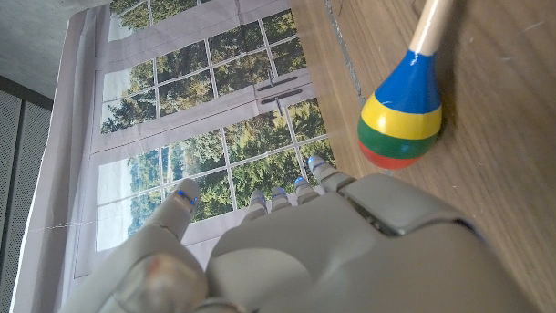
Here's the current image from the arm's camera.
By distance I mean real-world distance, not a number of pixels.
Measured point to point, the point at (305, 148) and the point at (55, 257) are 72.8 cm apart.
In camera coordinates, the point at (303, 162) has a depth of 54.8 cm.
Between the point at (305, 148) and the point at (406, 142), the one that comes first in depth is the point at (406, 142).
Of the point at (78, 183) and the point at (481, 159), the one with the larger depth is the point at (78, 183).
From the point at (112, 113) to the point at (406, 142) it is 84.0 cm.
